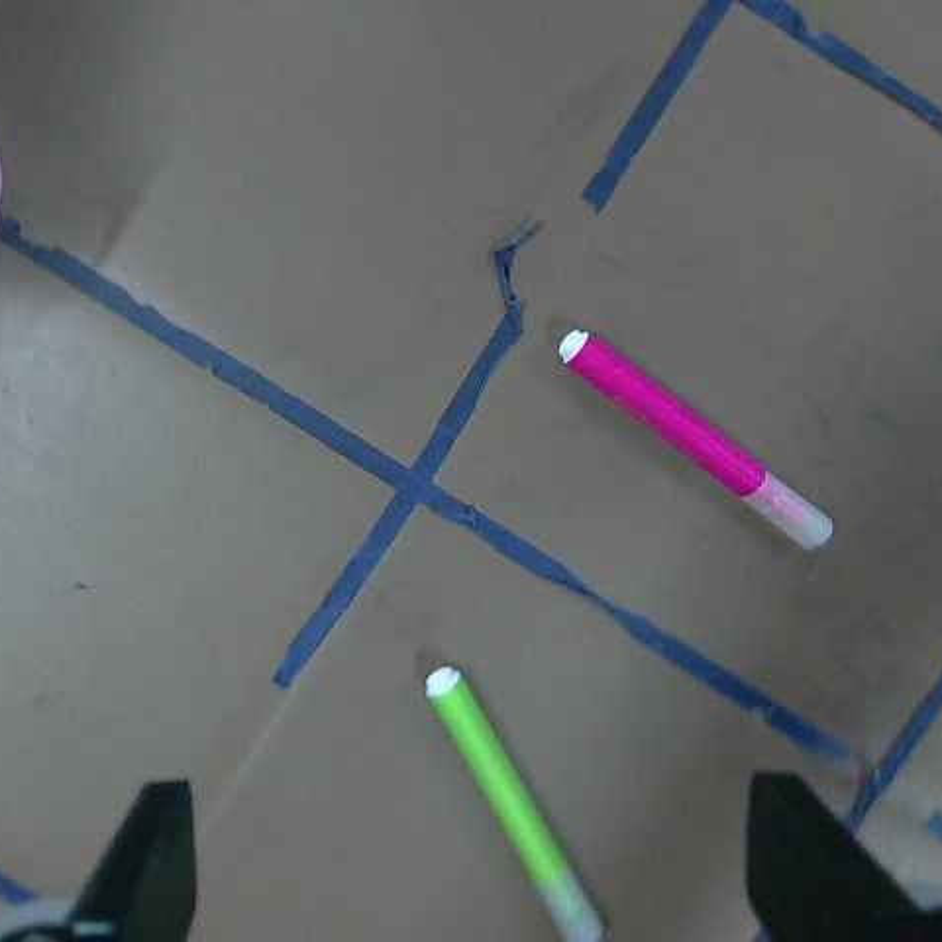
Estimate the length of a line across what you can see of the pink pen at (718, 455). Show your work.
Real size ≈ 13.6 cm
Edges: (566, 339), (826, 538)
Apparent size = √((826 − 566)² + (538 − 339)²) = 327 px
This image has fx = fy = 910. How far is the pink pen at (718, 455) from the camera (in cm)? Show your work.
Distance = focal length × real size / apparent size = 910 × 13.6 / 327 = 37.8 cm
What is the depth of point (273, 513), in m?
0.377
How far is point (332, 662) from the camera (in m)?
0.382
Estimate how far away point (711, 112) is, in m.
0.366
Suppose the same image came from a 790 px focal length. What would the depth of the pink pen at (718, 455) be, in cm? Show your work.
Distance = focal length × real size / apparent size = 790 × 13.6 / 327 = 32.9 cm
